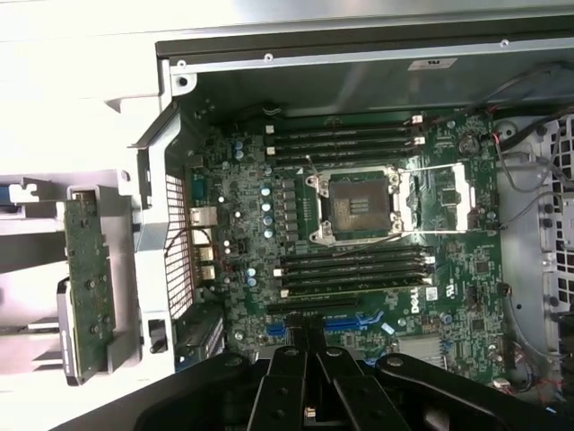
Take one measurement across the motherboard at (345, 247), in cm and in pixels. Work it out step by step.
Physical size ≈ 23.1 cm
Endpoints: (340, 117), (350, 347)
Size in the image = √((350 - 340)² + (347 - 117)²) = 230 px
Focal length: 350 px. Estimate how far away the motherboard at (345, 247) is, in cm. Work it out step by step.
Distance = focal length · physical size / size in the image = 350 · 23.1 / 230 = 35.2 cm
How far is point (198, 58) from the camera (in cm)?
19.9
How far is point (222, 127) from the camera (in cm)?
34.6
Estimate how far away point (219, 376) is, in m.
0.09
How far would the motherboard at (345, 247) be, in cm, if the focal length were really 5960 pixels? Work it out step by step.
Distance = focal length · physical size / size in the image = 5960 · 23.1 / 230 = 598.6 cm
